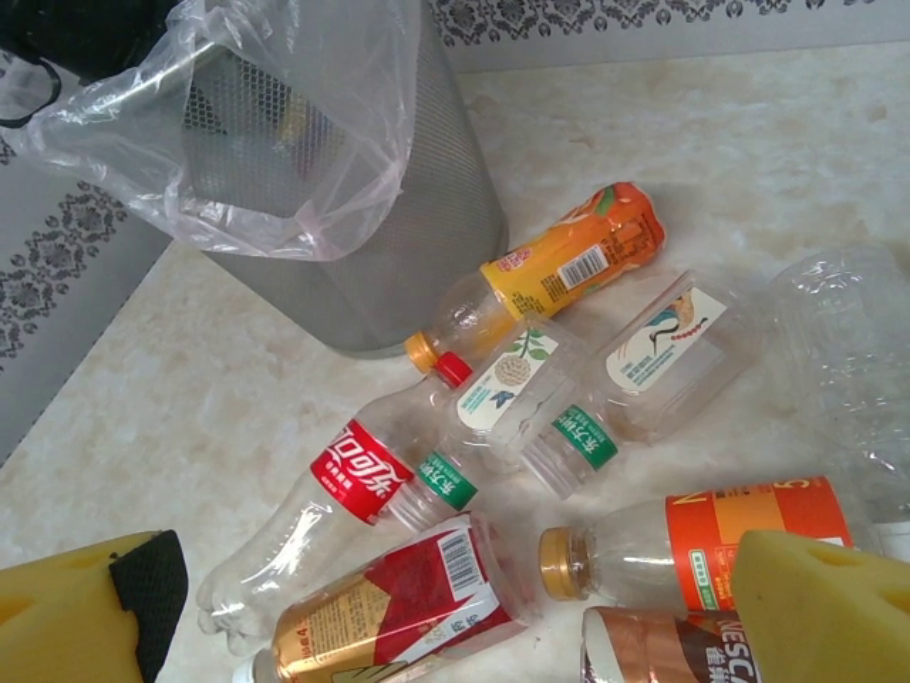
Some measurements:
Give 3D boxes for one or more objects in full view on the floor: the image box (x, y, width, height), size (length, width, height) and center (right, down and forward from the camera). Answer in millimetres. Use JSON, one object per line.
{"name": "clear plastic bottle", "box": [522, 270, 240, 228], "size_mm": [178, 54, 60], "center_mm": [122, 28, 346]}
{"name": "orange label bottle", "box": [481, 182, 184, 137], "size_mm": [121, 45, 64], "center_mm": [91, -51, 411]}

